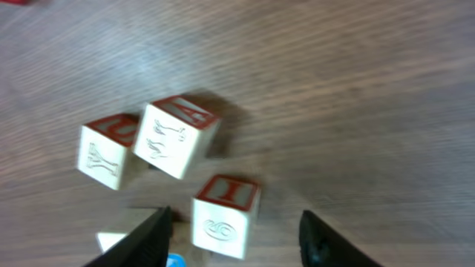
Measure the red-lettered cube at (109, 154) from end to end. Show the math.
Physical size ≈ 4.1 cm
Edges: (102, 119), (116, 189)
Size in pixels = √((116 − 102)² + (189 − 119)²) = 71 px
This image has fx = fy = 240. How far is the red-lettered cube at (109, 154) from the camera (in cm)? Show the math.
Depth = focal length × physical size ÷ size in pixels = 240 × 4.1 ÷ 71 = 13.9 cm
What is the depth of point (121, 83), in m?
0.15
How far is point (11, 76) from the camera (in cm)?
17.5
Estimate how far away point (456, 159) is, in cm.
11.1
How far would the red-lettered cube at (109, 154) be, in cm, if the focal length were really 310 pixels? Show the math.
Depth = focal length × physical size ÷ size in pixels = 310 × 4.1 ÷ 71 = 17.9 cm
